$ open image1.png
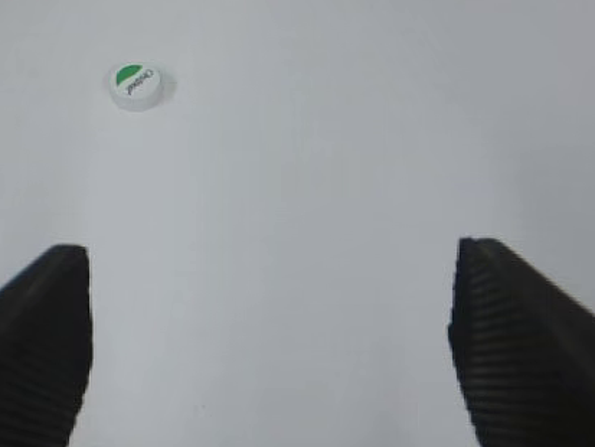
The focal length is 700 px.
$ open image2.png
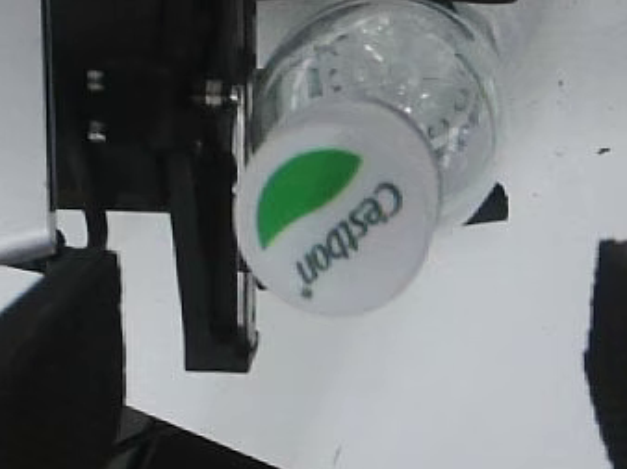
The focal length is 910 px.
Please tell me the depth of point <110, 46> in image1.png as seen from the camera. 44.5 centimetres
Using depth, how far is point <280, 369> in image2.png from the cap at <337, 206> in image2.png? 23.1 centimetres
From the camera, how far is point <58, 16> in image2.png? 21.6 centimetres
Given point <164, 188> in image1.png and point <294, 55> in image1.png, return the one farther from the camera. Point <294, 55> in image1.png
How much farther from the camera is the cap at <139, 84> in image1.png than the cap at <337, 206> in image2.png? 28.1 centimetres
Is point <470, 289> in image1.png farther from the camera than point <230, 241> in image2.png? No
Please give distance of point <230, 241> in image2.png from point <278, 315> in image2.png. 10.3 centimetres
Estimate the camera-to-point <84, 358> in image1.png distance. 11.7 centimetres
